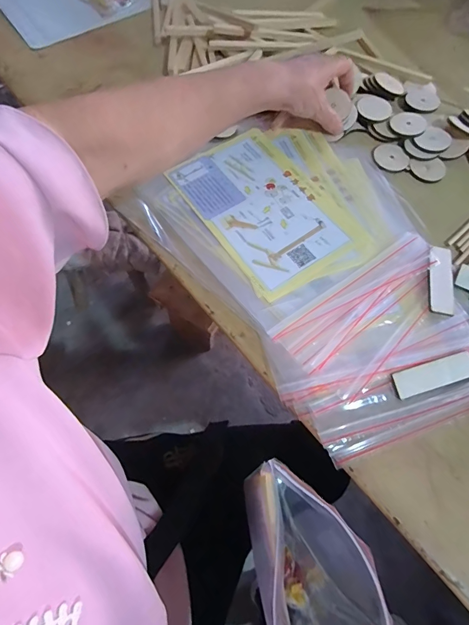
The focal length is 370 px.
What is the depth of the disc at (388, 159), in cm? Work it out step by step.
Opposite edges: (372, 158), (409, 158)
Real size ~ 4.6 cm
Size in the image = 409 - 372 = 37 px
Distance = focal length * real size / size in the image = 370 * 4.6 / 37 = 46.0 cm
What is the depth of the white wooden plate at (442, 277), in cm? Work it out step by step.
Opposite edges: (439, 247), (442, 315)
Real size ~ 7.0 cm
Size in the image = sqrt((442 - 439)**2 + (315 - 247)**2) = 68 px
Distance = focal length * real size / size in the image = 370 * 7.0 / 68 = 38.1 cm
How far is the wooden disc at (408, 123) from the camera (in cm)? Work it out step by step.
Opposite edges: (388, 124), (427, 124)
Real size ~ 4.9 cm
Size in the image = 427 - 388 = 39 px
Distance = focal length * real size / size in the image = 370 * 4.9 / 39 = 46.5 cm
